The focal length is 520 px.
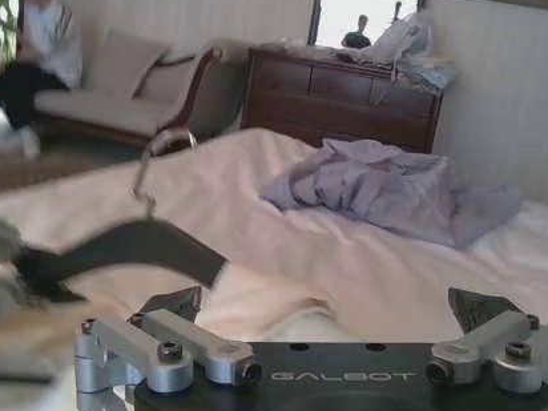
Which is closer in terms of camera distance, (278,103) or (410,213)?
(410,213)

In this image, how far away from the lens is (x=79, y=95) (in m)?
3.390

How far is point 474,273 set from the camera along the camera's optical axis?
2.663 ft

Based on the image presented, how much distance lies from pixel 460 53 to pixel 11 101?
9.178 feet

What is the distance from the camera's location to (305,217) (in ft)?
3.086

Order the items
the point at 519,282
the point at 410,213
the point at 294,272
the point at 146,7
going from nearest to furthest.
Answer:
1. the point at 294,272
2. the point at 519,282
3. the point at 410,213
4. the point at 146,7

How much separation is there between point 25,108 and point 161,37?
3.458 ft

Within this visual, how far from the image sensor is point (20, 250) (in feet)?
1.449

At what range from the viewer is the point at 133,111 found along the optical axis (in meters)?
3.187

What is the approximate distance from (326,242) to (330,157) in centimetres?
34.2

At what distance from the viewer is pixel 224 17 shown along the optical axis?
3.559 meters

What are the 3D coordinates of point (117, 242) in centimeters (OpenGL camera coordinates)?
(-12.4, -2.9, -42.4)

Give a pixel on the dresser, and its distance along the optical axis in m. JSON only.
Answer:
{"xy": [339, 96], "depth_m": 2.954}

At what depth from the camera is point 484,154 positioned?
10.548 feet

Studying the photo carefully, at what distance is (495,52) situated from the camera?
10.034 feet

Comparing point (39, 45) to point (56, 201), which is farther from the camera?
point (39, 45)

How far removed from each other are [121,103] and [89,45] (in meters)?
0.859

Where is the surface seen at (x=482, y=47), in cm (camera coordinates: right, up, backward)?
(127.5, 97.0, -307.6)
